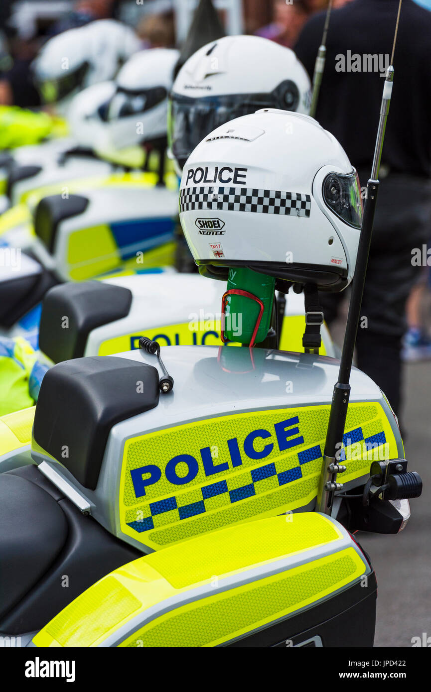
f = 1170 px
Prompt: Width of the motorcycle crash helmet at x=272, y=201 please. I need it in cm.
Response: 27 cm

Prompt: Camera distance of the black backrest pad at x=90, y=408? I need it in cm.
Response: 164 cm

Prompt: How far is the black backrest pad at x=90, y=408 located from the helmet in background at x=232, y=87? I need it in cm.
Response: 92 cm

